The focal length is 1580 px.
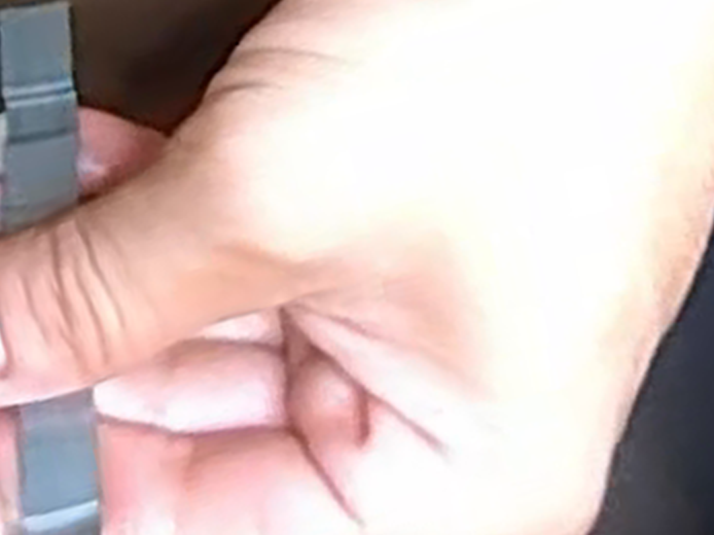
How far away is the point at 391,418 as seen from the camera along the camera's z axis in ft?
0.673

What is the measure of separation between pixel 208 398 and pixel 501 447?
4.6cm

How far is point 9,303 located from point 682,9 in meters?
0.096

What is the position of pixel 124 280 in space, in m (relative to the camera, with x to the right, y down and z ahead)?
(-0.031, 0.002, 0.206)

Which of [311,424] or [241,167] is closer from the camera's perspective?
[241,167]

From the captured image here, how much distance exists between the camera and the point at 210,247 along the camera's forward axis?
197 millimetres

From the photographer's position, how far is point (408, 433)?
204mm

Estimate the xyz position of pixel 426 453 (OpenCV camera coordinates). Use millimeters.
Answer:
(9, 24, 204)

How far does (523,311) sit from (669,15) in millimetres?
41

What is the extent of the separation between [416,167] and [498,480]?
1.66 inches

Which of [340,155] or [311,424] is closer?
[340,155]

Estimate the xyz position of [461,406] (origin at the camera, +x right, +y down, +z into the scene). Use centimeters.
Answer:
(1.3, 1.8, 20.2)

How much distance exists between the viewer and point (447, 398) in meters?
0.202

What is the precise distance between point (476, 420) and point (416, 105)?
4.1cm

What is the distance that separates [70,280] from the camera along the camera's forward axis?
20.9 cm

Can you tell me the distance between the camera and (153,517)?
21.2 cm

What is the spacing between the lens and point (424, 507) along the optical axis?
8.07 inches

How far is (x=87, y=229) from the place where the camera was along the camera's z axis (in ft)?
0.688

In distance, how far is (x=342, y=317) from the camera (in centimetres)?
20.8
